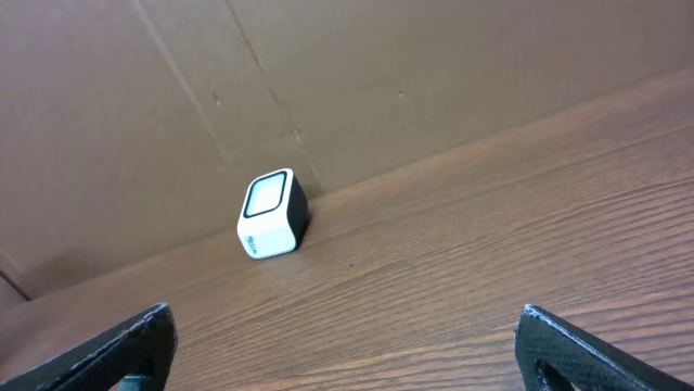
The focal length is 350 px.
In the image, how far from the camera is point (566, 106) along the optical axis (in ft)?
1.820

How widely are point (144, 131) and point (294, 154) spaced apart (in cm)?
28.5

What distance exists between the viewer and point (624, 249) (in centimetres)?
29.4

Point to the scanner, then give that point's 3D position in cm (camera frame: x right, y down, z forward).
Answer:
[271,213], at (-10.6, 2.9, 51.9)

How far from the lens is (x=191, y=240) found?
0.752 metres

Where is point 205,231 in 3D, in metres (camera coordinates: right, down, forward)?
(-0.291, 0.080, 0.740)

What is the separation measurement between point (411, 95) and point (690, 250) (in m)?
0.397

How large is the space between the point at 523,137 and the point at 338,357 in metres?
0.419

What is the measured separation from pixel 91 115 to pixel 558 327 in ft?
2.591

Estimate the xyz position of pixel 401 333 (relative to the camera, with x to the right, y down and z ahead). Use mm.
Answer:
(52, 126, 317)

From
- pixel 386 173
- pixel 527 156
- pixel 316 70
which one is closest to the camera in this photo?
pixel 527 156

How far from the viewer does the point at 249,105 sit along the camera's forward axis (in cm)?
60.9

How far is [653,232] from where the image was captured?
0.296 metres

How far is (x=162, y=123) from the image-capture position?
2.100 feet

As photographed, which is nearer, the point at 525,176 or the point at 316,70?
the point at 525,176

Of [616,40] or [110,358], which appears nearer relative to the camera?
[110,358]

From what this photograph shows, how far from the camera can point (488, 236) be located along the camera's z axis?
0.379 meters

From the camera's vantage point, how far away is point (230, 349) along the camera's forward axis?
0.395 meters
